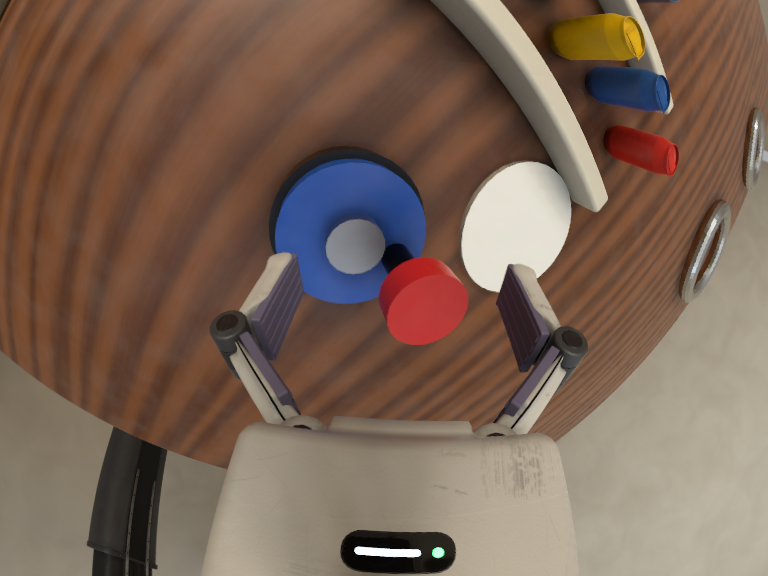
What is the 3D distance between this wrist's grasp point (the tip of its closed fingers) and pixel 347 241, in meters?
0.05

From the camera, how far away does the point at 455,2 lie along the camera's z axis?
124 millimetres

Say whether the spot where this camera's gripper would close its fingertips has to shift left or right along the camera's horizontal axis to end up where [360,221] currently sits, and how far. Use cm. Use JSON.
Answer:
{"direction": "left", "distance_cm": 2.2}

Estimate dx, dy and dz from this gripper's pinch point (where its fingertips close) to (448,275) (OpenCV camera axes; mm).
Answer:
(22, -1, 1)

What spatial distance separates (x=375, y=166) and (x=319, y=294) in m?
0.09

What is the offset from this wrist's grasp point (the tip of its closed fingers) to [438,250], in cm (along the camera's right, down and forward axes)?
(4.0, -2.9, 12.2)

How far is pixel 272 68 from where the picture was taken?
14.8 centimetres

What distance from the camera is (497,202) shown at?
0.24 metres

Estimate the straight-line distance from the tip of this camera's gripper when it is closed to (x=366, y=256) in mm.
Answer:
49

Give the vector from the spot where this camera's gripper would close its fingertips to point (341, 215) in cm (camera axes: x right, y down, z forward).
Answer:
(-3.4, -3.9, 3.7)

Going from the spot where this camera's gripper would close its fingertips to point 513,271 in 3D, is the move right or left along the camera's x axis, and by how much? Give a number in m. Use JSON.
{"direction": "right", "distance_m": 0.049}

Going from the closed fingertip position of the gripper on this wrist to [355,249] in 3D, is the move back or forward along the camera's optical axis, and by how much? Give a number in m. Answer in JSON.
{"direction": "forward", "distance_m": 0.038}

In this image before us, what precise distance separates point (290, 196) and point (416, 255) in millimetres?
93

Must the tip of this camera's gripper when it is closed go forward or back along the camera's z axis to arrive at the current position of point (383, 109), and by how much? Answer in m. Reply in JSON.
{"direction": "forward", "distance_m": 0.046}

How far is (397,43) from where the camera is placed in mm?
156

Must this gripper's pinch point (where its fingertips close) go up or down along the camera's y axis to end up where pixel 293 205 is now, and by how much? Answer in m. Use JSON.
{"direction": "up", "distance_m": 0.044}

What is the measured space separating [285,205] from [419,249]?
0.305 feet

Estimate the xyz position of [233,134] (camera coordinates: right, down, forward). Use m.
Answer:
(-0.104, -0.106, 0.165)

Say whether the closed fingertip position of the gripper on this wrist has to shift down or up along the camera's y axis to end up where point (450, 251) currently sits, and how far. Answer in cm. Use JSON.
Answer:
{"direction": "up", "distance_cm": 2.9}

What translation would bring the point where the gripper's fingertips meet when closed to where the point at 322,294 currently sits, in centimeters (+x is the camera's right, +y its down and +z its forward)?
(-5.1, 0.9, 6.3)
